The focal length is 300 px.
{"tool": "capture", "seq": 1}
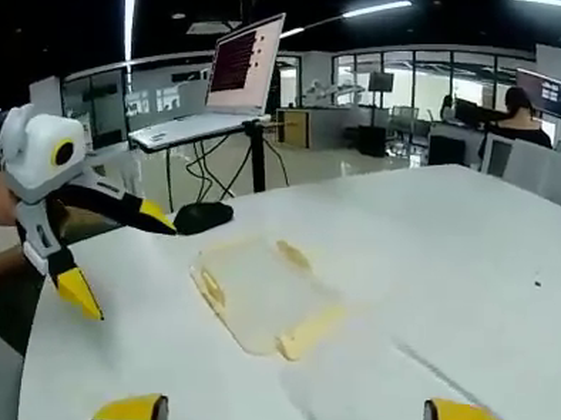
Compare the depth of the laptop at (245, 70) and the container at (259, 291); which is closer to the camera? the container
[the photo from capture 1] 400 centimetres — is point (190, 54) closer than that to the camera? no
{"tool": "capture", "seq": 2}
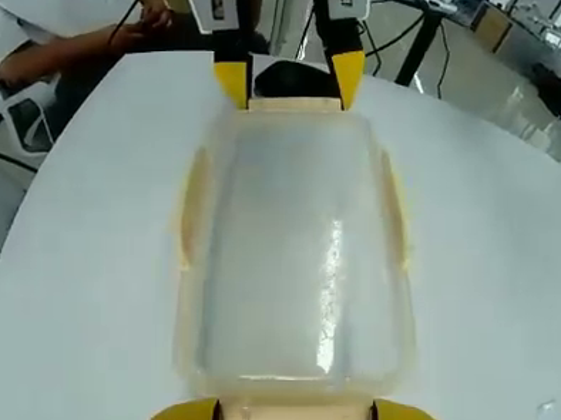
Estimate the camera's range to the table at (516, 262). about 26.6 centimetres
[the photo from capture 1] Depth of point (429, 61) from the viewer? about 471.9 centimetres
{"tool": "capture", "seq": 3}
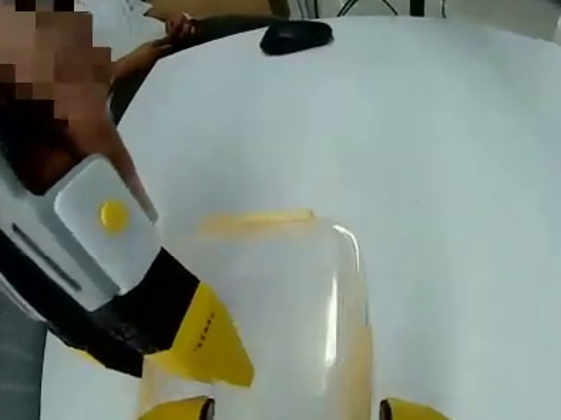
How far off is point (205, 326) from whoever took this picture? about 8.0 centimetres
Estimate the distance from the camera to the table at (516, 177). about 20.8 centimetres
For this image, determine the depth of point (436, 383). about 15.0 centimetres
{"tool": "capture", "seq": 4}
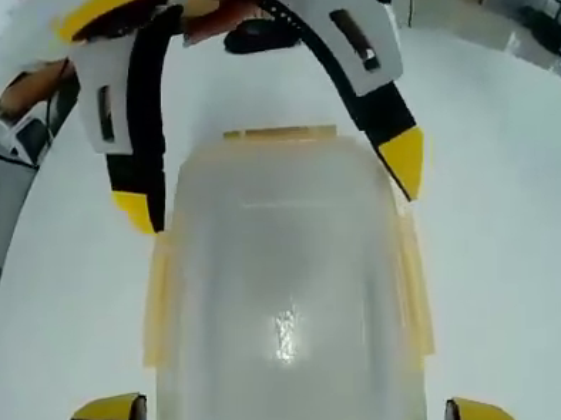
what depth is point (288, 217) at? about 21.5 centimetres
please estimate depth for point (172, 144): about 26.9 centimetres
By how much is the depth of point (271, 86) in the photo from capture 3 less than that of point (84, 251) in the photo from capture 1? 7.4 centimetres
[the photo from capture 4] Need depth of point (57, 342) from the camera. about 17.3 centimetres
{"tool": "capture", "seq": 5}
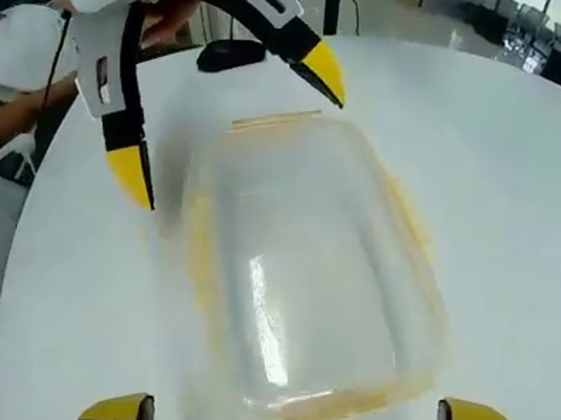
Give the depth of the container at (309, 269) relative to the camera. about 21.0 centimetres
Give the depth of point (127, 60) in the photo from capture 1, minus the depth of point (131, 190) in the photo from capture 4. 447.2 centimetres
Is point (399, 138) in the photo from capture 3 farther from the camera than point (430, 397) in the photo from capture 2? yes
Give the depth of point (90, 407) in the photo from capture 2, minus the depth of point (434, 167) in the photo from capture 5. -12.5 centimetres
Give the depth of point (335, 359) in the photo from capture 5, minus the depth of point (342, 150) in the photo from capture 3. -9.1 centimetres
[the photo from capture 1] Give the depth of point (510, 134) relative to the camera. about 135.5 centimetres
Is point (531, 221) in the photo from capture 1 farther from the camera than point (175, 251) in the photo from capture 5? yes
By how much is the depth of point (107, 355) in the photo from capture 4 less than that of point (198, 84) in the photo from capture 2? 17.8 centimetres
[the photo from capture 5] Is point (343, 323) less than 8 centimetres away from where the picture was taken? no
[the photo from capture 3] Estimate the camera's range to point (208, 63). about 42.3 centimetres
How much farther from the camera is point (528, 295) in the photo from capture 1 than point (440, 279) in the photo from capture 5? 6.4 centimetres
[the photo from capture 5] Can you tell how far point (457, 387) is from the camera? about 15.2 centimetres
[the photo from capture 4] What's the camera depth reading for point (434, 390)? about 14.4 centimetres
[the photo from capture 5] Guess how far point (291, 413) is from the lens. about 15.1 centimetres
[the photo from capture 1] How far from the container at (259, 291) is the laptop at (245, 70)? about 55.1 centimetres
